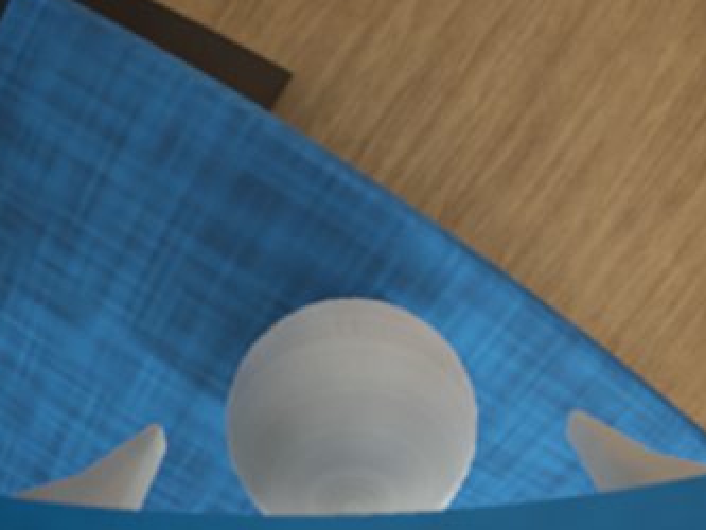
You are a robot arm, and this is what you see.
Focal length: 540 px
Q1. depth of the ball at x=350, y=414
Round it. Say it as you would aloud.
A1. nine centimetres

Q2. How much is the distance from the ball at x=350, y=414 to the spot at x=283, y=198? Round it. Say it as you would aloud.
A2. six centimetres

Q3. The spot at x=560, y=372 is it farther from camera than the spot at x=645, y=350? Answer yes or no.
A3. no

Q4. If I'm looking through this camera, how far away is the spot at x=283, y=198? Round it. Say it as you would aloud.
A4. thirteen centimetres

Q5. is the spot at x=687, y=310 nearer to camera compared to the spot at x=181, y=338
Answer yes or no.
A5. no

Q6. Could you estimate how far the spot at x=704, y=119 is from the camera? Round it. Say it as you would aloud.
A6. eighty-six centimetres

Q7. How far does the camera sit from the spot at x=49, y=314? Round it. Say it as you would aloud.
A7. fourteen centimetres

